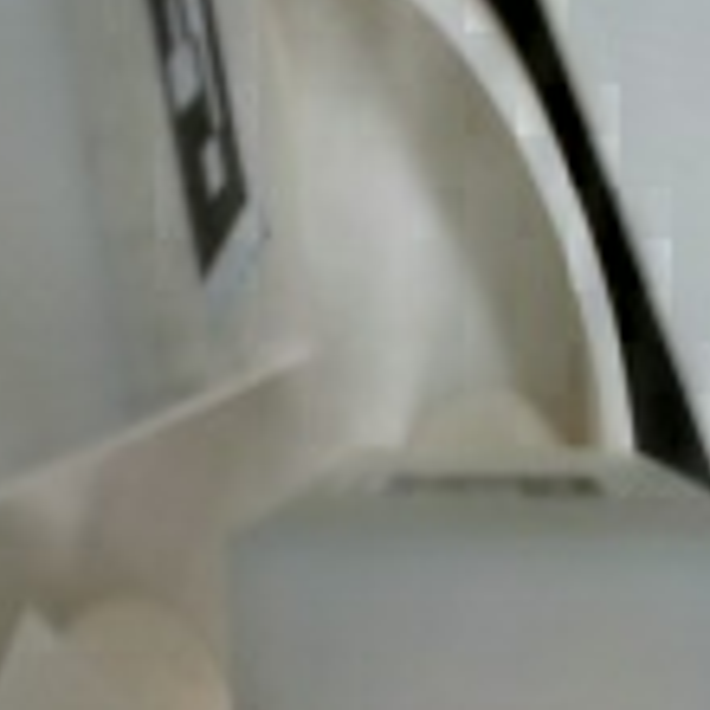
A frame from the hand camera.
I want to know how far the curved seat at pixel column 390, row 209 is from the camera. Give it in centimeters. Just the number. 14.7
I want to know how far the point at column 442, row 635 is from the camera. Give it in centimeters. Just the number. 7.2
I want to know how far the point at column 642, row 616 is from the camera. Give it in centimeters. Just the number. 7.1
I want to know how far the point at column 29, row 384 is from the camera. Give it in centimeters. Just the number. 7.5
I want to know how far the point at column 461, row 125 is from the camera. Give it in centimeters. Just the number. 14.0
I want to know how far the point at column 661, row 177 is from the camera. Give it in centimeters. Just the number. 11.8
